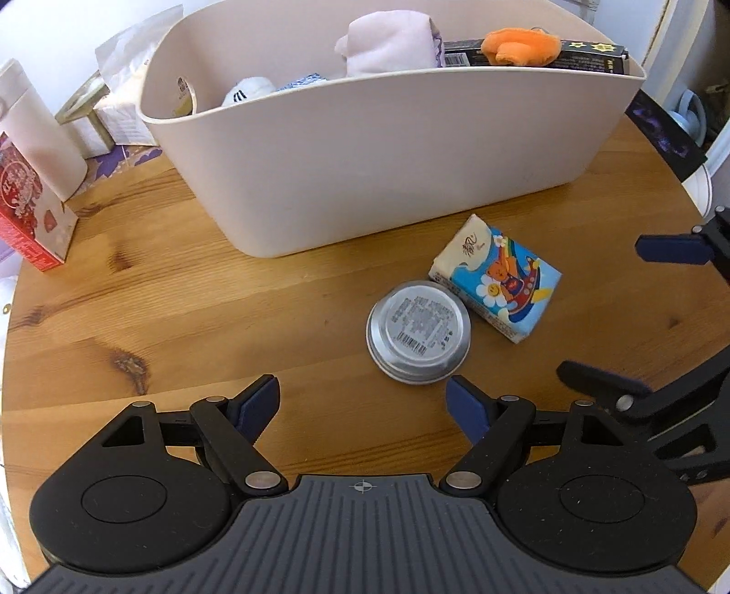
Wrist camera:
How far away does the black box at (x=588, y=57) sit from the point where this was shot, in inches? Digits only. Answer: 5.1
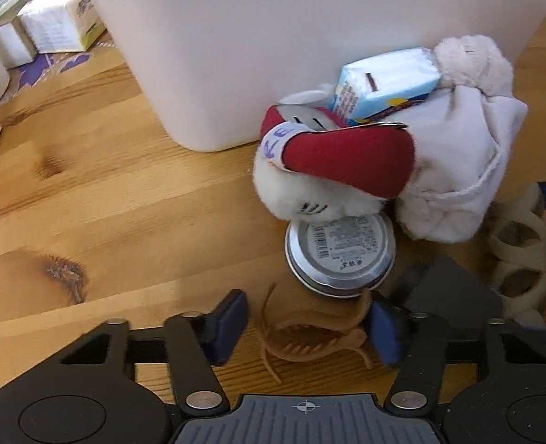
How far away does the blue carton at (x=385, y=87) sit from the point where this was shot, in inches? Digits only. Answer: 5.5
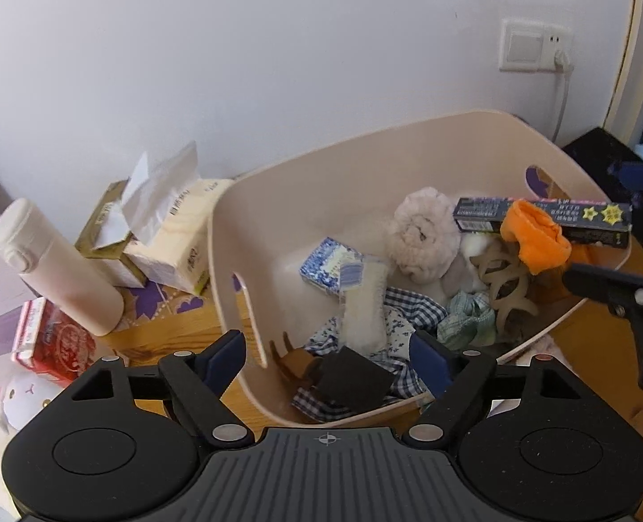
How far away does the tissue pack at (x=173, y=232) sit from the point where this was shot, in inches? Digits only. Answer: 12.3
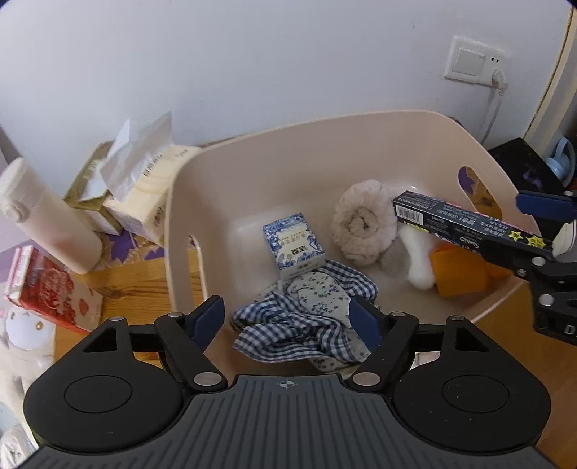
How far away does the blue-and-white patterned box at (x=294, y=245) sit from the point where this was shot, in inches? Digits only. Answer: 10.6
